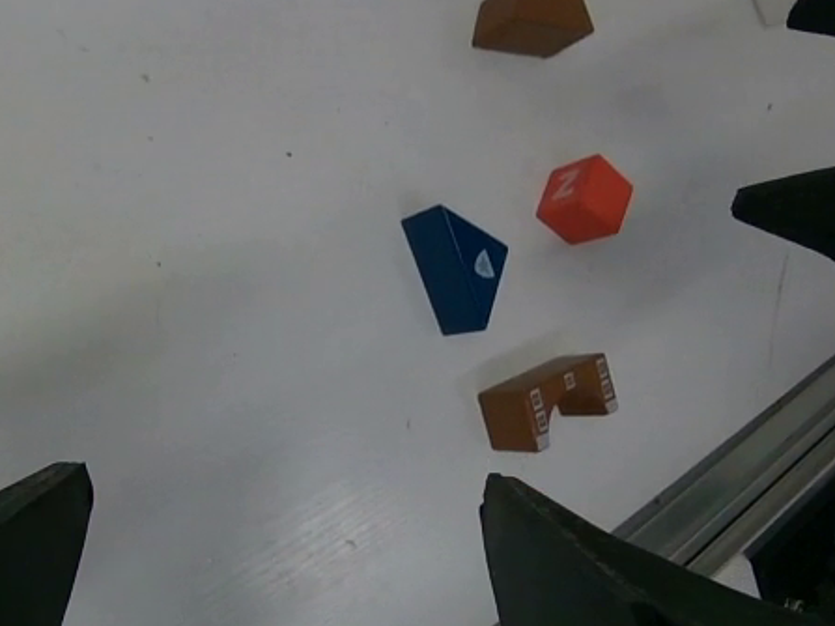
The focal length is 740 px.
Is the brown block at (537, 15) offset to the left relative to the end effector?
No.
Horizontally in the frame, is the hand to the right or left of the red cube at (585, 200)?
left
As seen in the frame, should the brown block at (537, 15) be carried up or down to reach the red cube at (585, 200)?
down
